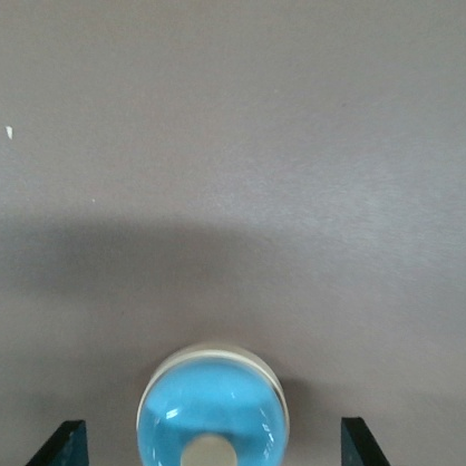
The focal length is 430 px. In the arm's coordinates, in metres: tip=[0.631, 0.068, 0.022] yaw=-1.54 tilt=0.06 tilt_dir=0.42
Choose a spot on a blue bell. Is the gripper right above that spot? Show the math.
Blue bell: at (213, 442)
Going straight down, the gripper lands at: (213, 426)
Offset right in the picture ≈ 0.001 m
Offset up in the picture ≈ 0.000 m
Picture right, in the arm's axes = (cos(yaw), sin(yaw)) = (cos(-1.54), sin(-1.54)) = (0.031, -1.000)
Picture up, in the arm's axes = (-sin(yaw), cos(yaw)) = (1.000, 0.031)
Move = offset right × picture right + offset up × picture up = 0.001 × (0.031, -1.000) + 0.000 × (1.000, 0.031) = (0.000, -0.001) m
Target = tip + move = (0.631, 0.068) + (0.000, -0.001) = (0.631, 0.067) m
Distance to move = √(0.000² + (-0.001)²) = 0.001 m
Lined up (within 0.02 m)? 0.001 < 0.02, so yes
